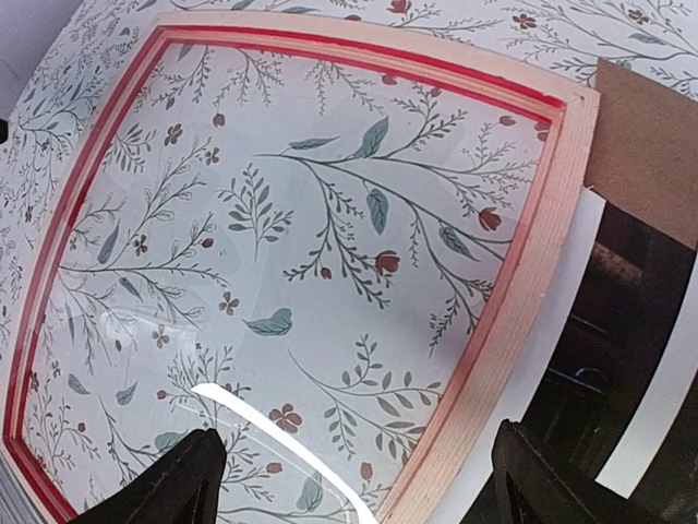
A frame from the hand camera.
To bring the tool in line with the brown backing board near (x=644, y=158), nudge it right.
For alignment with the white strip near (x=212, y=392), the direction of travel is left.
The forward distance from the fingertips along the approach axis to the white strip near (x=212, y=392) is 76 mm.
